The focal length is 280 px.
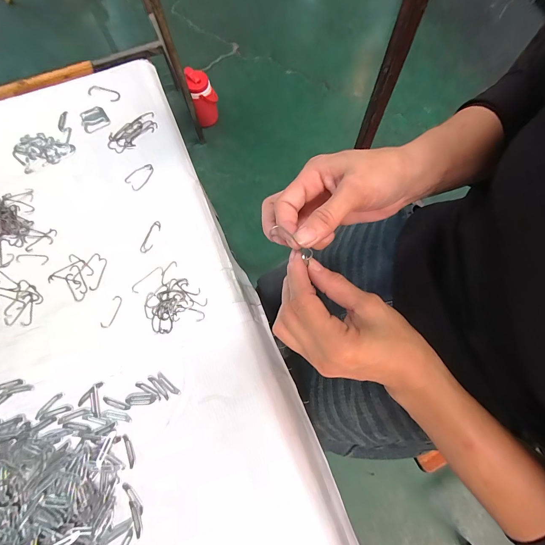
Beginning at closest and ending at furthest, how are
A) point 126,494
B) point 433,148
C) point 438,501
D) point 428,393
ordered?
point 428,393 → point 433,148 → point 126,494 → point 438,501

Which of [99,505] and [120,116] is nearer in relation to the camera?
[99,505]

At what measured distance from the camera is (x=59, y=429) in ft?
0.986

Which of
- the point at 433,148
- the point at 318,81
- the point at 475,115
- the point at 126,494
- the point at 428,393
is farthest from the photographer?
the point at 318,81

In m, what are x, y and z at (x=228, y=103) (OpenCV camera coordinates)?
(-0.217, -0.841, 1.467)

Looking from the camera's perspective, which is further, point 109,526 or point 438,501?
point 438,501

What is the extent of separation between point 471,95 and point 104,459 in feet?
8.342

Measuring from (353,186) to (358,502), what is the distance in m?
1.100

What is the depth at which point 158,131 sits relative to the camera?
0.423 meters

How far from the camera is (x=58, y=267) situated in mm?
360

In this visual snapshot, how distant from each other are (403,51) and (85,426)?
30.09 inches

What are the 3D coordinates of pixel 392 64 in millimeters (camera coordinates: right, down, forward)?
(235, -404, 561)

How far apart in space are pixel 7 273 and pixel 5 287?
0.71 inches

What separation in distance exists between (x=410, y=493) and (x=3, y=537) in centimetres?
111.0

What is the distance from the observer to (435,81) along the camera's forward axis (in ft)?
6.226

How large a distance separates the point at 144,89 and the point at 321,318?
1.486 feet

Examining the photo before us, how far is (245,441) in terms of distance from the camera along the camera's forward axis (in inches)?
11.53

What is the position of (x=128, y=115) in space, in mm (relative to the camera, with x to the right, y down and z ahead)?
(-211, -229, 434)

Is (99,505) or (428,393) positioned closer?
(428,393)

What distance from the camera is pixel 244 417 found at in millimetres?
301

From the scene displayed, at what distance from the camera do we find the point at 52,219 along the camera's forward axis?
1.240 feet

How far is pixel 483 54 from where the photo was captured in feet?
5.862

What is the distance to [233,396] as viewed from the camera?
307 mm
